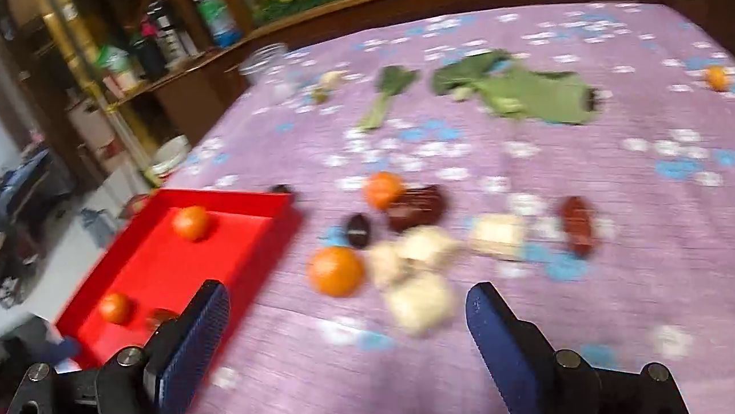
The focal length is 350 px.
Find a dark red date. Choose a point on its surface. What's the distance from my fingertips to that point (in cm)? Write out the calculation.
Where the fingertips would meet: at (349, 285), depth ≈ 12.9 cm
Dark red date: at (418, 208), depth ≈ 25.0 cm
Ahead = object depth - fingertip depth = 25.0 - 12.9 = 12.1 cm
Right of the fingertips ≈ 5.1 cm
Down from the fingertips ≈ -2.3 cm
Straight-line distance = √(ahead² + right² + down²) = √(12.1² + 5.1² + (-2.3)²) = 13.3 cm
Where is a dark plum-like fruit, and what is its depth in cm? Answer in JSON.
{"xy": [359, 231], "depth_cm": 26.3}
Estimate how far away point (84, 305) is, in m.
0.317
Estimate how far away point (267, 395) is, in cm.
20.0
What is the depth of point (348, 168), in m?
0.360
